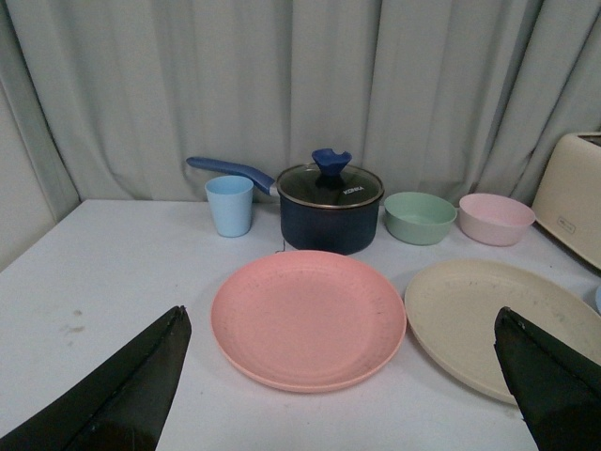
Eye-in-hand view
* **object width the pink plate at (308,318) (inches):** 8.6
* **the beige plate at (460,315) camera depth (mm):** 461
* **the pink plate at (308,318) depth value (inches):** 18.1
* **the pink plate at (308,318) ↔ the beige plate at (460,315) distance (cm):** 18.8
